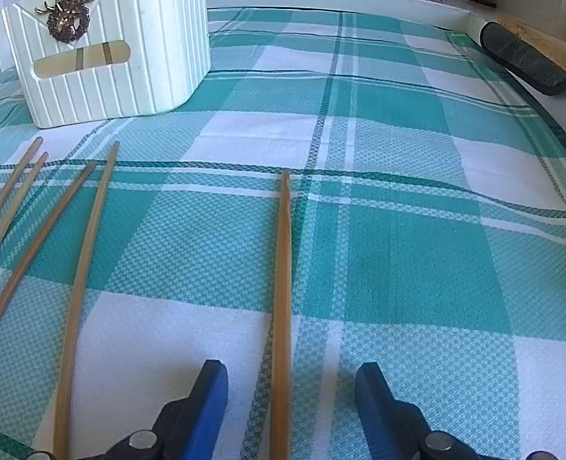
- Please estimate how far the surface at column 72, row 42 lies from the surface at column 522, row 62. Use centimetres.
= 44.2
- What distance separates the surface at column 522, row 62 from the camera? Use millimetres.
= 320
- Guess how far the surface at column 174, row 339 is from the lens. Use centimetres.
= 13.1
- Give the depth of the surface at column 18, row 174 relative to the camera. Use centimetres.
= 21.8
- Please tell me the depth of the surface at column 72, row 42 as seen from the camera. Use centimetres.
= 22.1
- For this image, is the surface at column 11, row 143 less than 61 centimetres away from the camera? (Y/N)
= Y.
